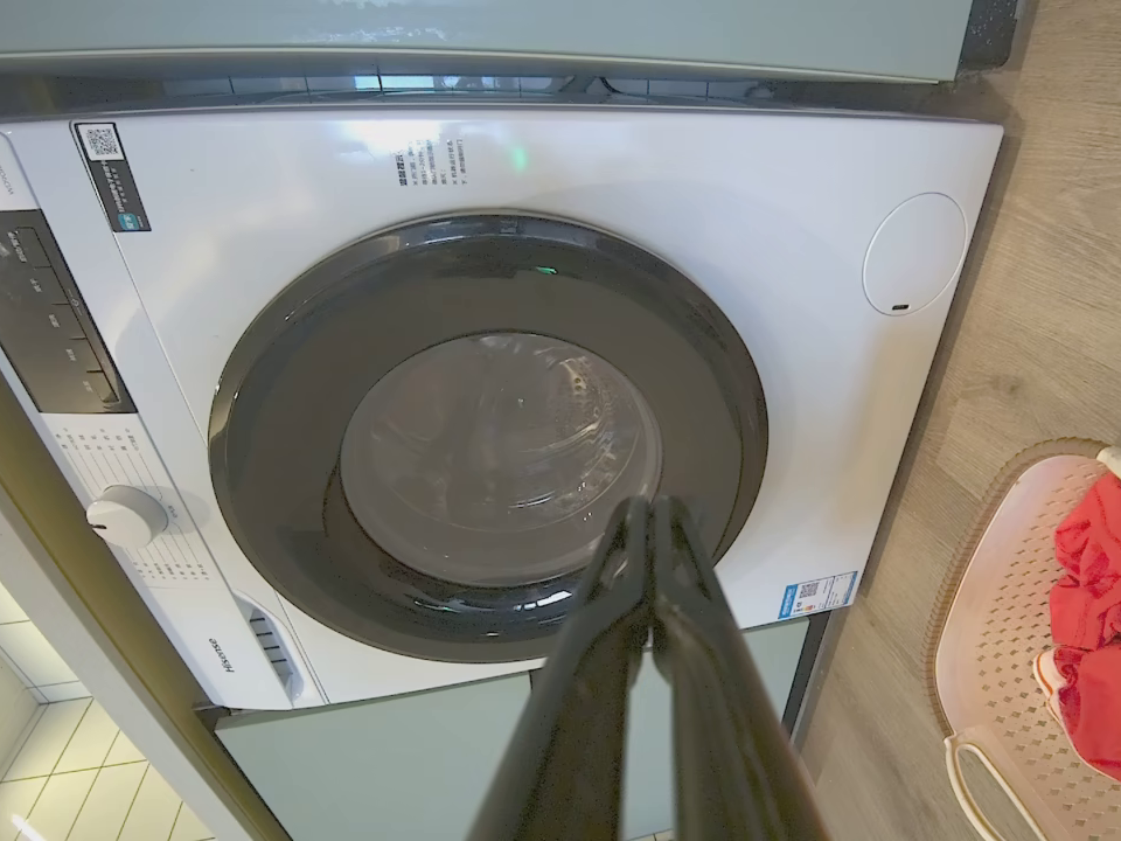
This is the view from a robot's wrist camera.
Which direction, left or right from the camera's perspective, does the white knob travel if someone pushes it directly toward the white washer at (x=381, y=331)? right
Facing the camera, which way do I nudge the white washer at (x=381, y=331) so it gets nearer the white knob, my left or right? right
